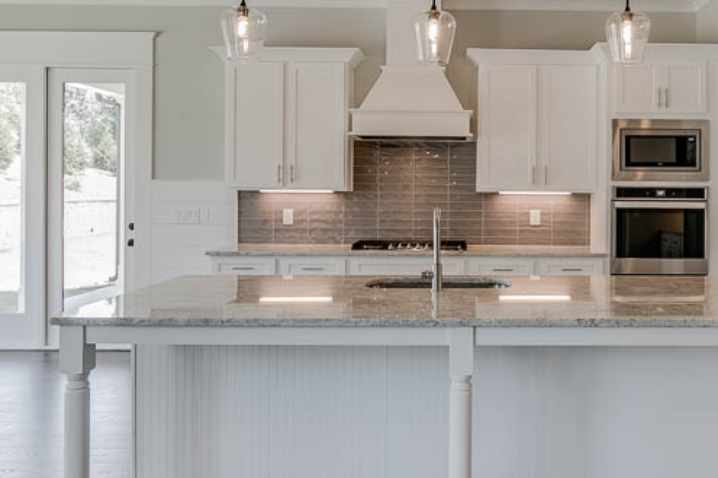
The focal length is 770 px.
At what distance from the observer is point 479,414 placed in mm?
3012

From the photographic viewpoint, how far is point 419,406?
3.04m

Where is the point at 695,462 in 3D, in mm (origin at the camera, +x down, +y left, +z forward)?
(896, -1344, 2944)

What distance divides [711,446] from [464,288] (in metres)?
1.18

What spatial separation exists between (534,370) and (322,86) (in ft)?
9.76

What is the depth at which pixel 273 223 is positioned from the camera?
5771 mm

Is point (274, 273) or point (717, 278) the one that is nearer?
point (717, 278)

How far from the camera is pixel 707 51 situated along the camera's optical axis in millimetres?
4759

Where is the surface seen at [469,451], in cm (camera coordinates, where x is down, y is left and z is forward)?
(71, -37, 256)

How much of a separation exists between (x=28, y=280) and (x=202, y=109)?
182 cm

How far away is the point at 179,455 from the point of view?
3.18 meters

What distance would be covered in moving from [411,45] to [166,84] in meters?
1.90

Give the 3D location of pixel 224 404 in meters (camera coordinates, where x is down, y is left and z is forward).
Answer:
(0.64, 0.51, 3.12)

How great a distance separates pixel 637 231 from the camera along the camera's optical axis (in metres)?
4.90

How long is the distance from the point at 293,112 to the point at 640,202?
244 cm

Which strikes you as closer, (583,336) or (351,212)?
(583,336)

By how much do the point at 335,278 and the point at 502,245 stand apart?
227cm

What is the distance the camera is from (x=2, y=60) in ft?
19.7

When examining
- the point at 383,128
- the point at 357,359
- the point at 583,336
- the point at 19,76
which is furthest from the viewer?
the point at 19,76

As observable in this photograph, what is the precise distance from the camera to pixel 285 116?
17.6ft

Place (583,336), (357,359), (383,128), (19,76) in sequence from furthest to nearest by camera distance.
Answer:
(19,76) → (383,128) → (357,359) → (583,336)

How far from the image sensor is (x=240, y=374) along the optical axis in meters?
3.07

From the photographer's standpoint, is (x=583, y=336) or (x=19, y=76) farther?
(x=19, y=76)
